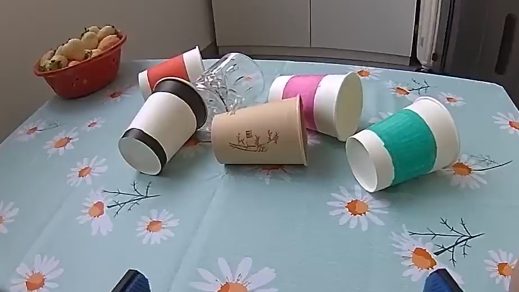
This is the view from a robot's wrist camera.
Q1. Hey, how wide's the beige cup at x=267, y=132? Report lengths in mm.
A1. 56mm

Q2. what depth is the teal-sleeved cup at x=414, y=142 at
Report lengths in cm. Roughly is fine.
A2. 29cm

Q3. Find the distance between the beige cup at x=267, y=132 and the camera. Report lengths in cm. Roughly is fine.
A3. 31cm

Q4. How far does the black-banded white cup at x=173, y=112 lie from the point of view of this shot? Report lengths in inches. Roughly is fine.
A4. 14in

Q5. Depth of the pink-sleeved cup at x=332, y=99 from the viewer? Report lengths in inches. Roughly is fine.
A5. 13in

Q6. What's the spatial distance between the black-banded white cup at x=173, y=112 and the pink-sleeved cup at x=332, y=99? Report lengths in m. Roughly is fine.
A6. 0.16m

